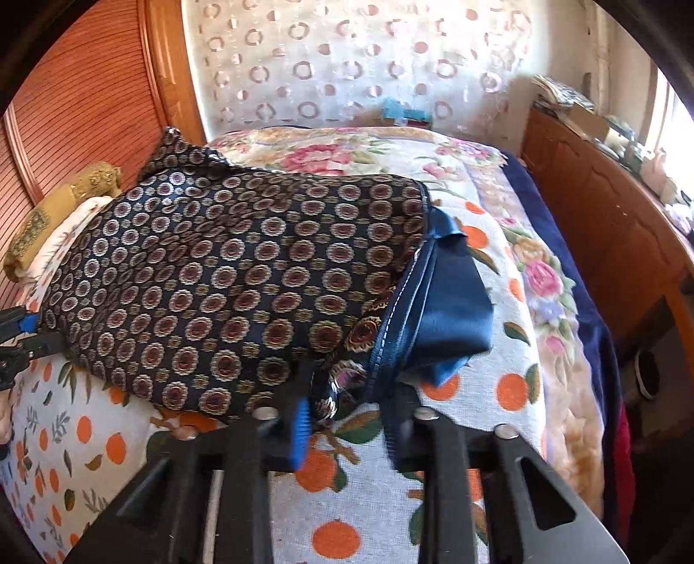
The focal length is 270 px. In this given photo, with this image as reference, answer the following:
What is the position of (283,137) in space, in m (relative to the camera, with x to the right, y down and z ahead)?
(-0.280, -0.694, 1.030)

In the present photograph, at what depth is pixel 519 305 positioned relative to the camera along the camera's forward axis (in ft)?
0.559

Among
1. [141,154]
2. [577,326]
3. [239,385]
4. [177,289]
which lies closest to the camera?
[239,385]

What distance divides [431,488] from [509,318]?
0.148m

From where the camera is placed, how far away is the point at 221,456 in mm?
58

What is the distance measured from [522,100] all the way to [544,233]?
1309mm

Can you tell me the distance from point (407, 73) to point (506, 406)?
183.1 centimetres

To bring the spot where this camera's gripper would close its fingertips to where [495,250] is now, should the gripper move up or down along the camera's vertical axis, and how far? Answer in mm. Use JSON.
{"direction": "up", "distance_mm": 74}

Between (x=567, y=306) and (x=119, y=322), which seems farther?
(x=567, y=306)

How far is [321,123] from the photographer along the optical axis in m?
1.586

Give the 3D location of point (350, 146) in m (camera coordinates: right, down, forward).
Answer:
(0.014, -0.559, 0.913)

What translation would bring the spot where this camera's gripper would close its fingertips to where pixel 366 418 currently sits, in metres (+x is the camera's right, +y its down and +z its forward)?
(0.009, 0.028, 0.002)

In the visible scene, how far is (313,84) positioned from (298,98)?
0.151 m

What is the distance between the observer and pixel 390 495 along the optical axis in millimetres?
104

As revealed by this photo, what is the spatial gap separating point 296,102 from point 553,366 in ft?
6.385

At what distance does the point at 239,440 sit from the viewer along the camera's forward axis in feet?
0.196

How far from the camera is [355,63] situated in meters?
1.224

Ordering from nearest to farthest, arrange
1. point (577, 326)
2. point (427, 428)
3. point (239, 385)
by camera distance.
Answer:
point (427, 428), point (239, 385), point (577, 326)

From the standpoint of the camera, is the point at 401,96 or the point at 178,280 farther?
the point at 401,96

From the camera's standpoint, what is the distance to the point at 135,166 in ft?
2.450

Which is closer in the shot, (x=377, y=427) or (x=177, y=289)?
(x=377, y=427)

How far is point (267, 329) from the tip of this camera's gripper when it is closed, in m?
0.049

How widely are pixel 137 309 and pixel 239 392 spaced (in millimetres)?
104

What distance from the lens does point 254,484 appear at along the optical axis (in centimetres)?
4.6

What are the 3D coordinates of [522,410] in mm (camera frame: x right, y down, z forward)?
(103, 68, 124)

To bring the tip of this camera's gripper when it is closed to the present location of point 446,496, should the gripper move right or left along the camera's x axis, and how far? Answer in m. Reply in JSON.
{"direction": "right", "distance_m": 0.022}

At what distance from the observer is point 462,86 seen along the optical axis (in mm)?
1185
